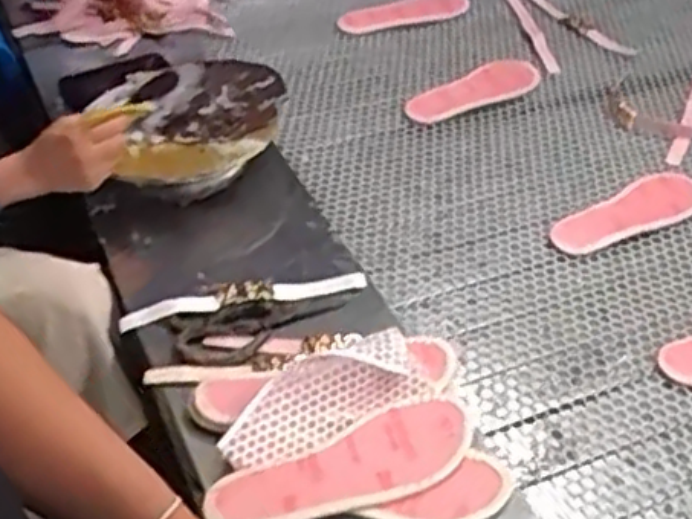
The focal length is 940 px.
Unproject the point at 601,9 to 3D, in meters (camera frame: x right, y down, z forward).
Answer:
(0.409, -0.400, 1.525)

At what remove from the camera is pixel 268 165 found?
117.8cm

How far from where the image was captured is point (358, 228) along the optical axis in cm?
110.7

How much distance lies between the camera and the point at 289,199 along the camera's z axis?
1135 millimetres

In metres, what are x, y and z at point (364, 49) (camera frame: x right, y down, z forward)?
(0.028, -0.310, 1.418)

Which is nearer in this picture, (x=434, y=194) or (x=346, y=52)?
(x=434, y=194)

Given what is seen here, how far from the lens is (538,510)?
2.652ft

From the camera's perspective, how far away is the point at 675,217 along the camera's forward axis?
3.607ft

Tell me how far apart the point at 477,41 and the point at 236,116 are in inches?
19.76

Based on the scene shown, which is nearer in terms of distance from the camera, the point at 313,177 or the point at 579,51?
the point at 313,177

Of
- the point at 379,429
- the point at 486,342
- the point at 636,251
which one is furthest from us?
the point at 636,251

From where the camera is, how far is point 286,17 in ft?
5.167

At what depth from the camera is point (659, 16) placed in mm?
1540

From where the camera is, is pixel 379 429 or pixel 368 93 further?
pixel 368 93

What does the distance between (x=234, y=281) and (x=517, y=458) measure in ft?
1.138

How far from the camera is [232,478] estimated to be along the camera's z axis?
0.802 m

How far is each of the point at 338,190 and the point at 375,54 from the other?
316 millimetres

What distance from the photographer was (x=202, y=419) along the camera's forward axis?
85.4 centimetres

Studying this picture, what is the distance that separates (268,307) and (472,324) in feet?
0.718

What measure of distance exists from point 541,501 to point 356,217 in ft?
1.437

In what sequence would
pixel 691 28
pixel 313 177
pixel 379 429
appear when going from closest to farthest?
pixel 379 429
pixel 313 177
pixel 691 28

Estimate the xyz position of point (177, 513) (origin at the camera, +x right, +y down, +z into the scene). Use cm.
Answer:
(-9.1, 13.7, 50.3)

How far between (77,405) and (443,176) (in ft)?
2.430
